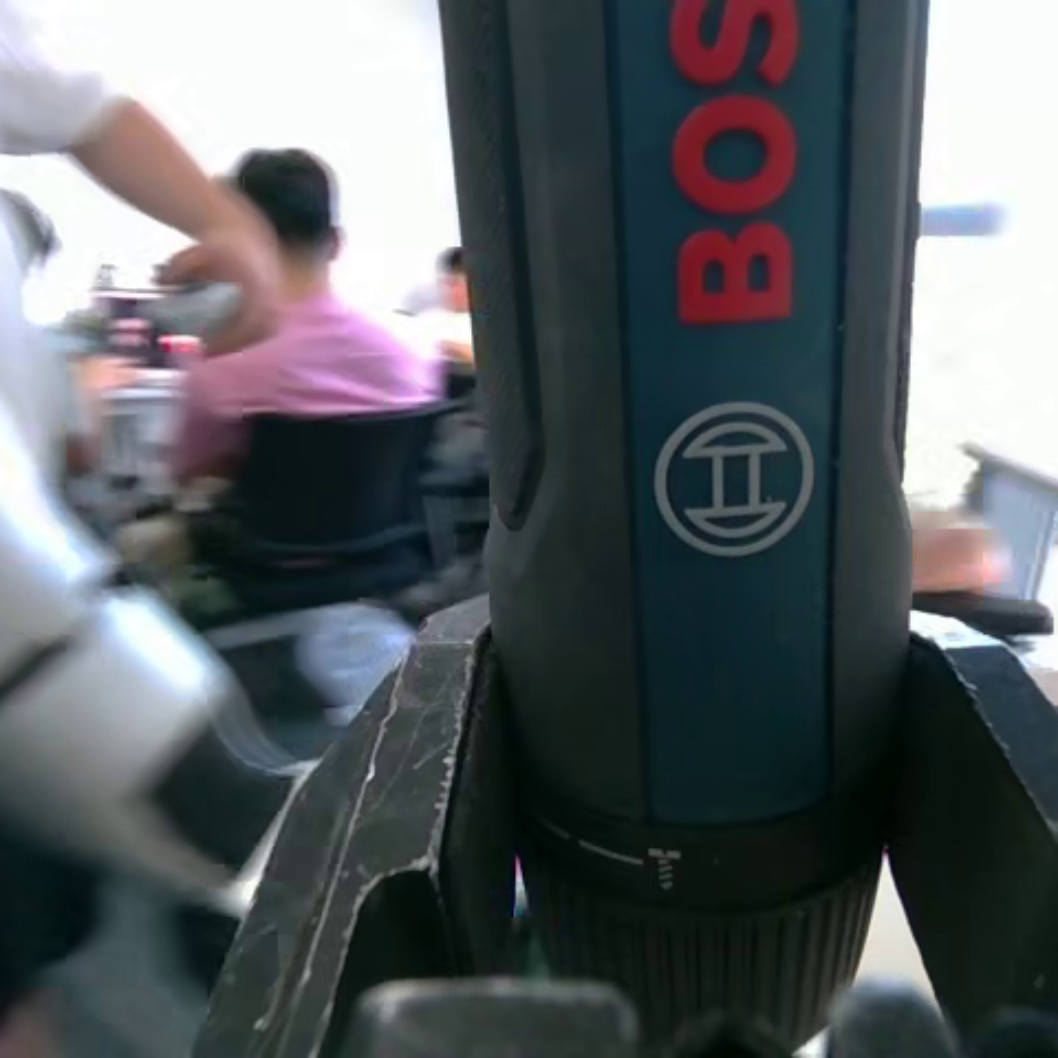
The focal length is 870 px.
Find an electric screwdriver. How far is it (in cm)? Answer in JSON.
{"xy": [686, 170], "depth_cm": 5.8}
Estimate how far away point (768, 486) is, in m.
0.063
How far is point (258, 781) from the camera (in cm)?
26.4
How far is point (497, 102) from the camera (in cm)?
6.0
